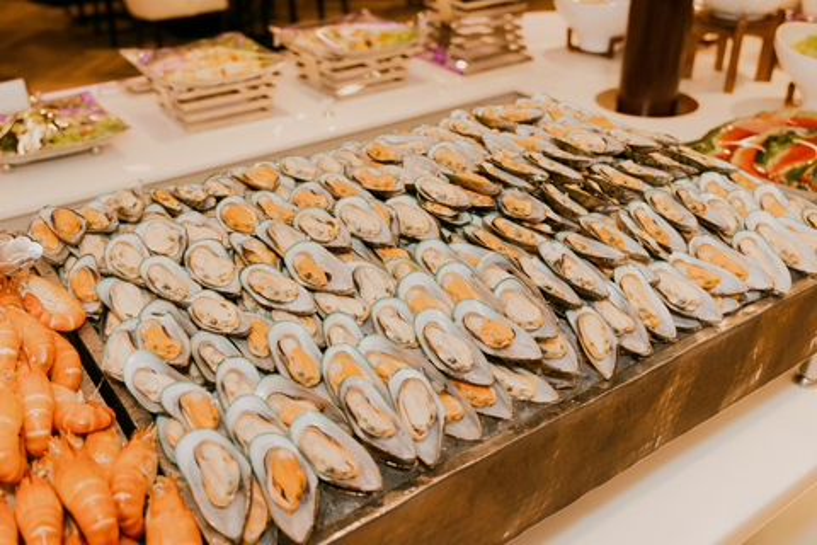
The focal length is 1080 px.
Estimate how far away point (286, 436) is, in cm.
99.6
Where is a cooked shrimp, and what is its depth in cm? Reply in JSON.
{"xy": [135, 481], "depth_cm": 96.0}
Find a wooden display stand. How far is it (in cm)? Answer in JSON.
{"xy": [736, 38], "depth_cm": 210.6}
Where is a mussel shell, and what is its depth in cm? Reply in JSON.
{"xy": [439, 413], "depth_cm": 102.1}
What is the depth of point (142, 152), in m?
1.834
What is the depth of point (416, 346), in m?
1.112
